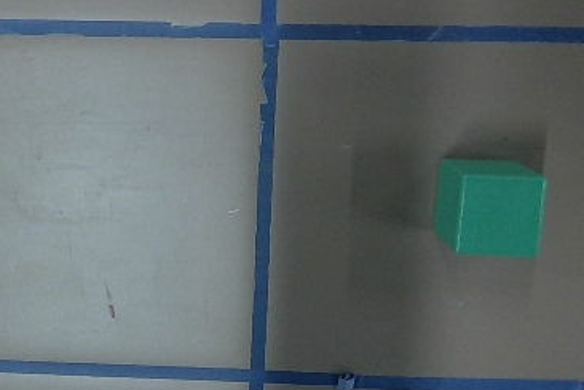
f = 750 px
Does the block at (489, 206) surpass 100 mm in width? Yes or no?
No
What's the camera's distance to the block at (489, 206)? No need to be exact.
43 cm
